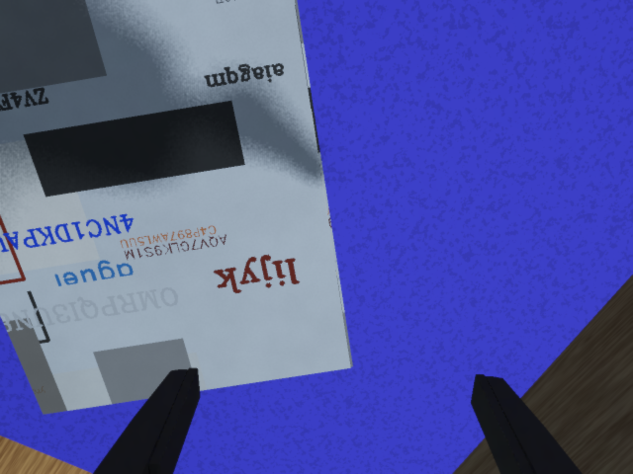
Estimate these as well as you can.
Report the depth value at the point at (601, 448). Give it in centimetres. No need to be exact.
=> around 50 cm
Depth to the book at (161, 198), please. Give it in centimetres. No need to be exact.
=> around 21 cm
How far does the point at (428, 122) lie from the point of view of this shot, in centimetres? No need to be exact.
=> around 21 cm
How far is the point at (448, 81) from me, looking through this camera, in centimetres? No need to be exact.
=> around 21 cm
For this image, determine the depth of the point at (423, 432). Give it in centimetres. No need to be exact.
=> around 27 cm
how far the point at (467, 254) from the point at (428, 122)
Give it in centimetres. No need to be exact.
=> around 7 cm
